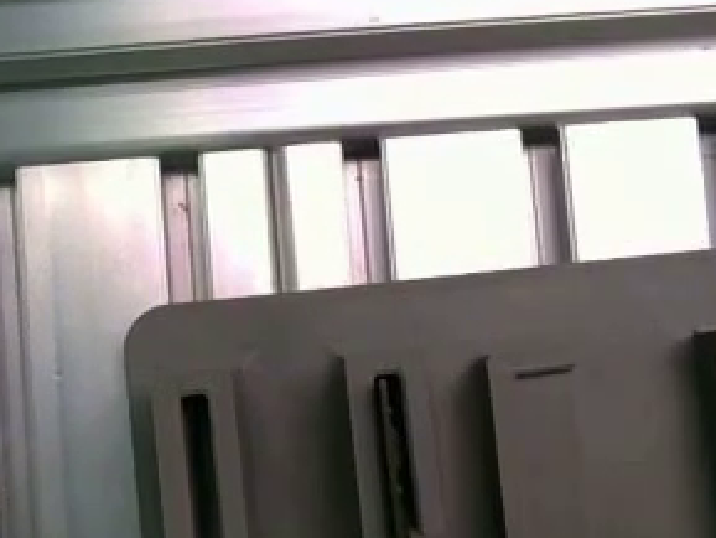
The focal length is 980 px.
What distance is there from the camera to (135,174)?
0.696 feet

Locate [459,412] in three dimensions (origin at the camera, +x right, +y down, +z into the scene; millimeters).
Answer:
(21, 30, 203)

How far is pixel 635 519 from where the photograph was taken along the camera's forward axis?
203 millimetres

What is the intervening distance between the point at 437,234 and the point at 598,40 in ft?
0.19

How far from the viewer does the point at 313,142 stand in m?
0.22

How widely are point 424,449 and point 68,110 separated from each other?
106 millimetres

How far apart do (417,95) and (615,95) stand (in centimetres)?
4.4

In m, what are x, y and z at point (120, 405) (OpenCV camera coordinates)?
(-0.050, 0.029, 0.205)

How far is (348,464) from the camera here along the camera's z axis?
7.92 inches

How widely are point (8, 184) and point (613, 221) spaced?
132 millimetres

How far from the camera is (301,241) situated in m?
0.21

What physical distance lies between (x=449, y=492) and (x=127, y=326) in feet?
0.25

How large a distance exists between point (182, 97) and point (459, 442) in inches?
3.74

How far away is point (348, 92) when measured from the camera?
21.7cm

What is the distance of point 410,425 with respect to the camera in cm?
18.1

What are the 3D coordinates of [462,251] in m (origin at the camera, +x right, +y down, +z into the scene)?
(0.022, -0.003, 0.213)

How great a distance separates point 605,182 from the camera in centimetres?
21.7

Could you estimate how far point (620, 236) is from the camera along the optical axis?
0.704 feet
